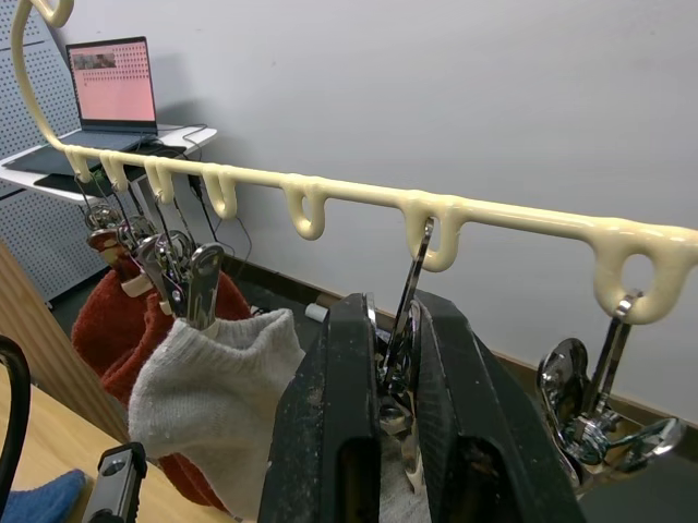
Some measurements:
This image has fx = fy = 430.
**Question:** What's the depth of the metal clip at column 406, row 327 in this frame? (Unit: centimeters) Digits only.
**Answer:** 9.1

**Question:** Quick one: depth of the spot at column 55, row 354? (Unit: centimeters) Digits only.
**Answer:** 50.1

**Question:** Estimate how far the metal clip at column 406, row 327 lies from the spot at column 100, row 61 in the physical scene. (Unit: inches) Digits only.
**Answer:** 55.3

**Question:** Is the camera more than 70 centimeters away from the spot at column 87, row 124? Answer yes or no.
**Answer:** Yes

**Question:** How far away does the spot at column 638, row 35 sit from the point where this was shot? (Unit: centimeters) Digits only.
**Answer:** 61.2

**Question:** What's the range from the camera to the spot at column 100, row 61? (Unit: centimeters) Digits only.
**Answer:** 116.8

